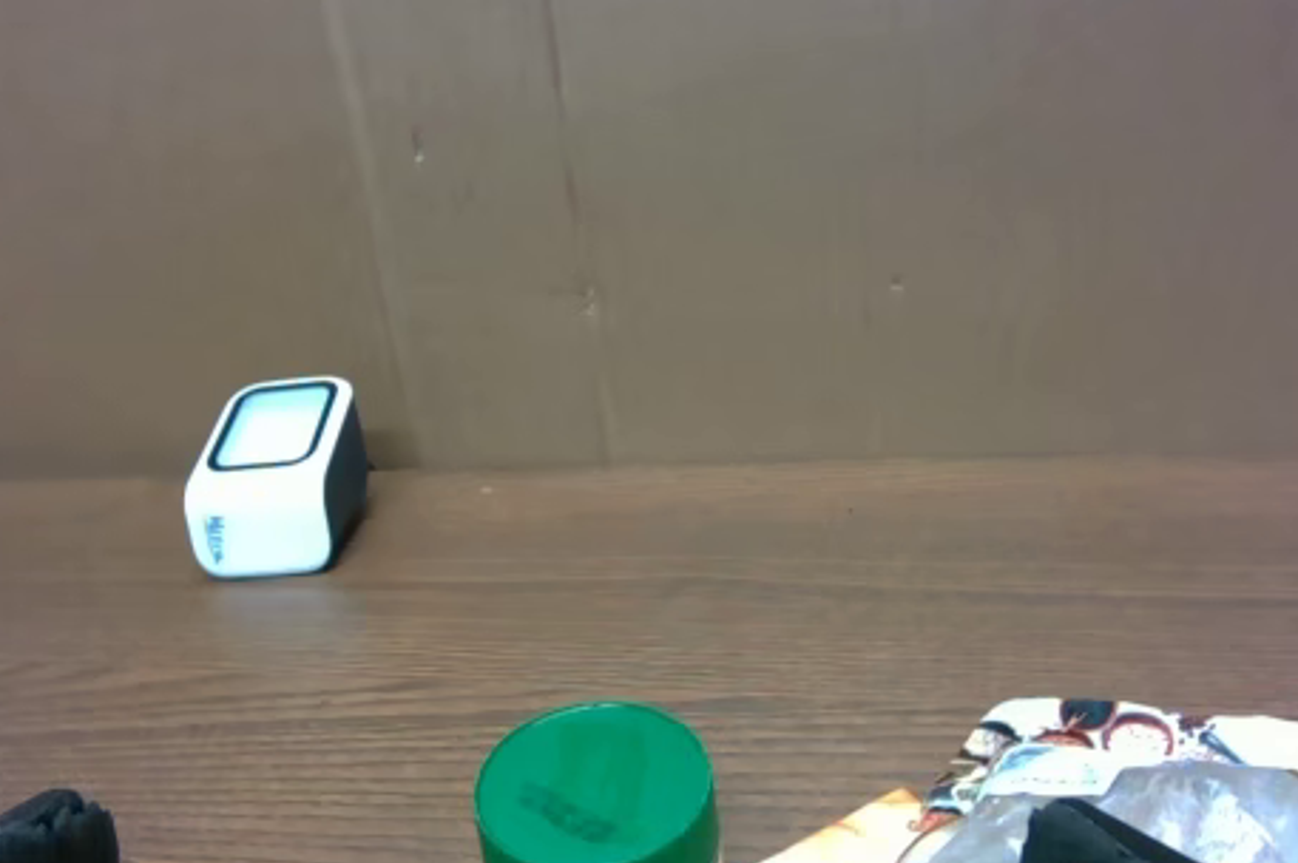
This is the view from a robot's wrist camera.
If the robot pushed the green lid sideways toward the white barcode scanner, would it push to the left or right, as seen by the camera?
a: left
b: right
a
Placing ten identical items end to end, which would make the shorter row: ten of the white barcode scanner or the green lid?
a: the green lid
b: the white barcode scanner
a
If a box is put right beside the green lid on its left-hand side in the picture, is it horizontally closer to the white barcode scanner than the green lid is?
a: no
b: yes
b
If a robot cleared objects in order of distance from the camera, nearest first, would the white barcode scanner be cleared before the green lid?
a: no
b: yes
a
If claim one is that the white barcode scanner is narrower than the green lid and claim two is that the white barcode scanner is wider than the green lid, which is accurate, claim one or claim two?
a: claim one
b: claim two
b
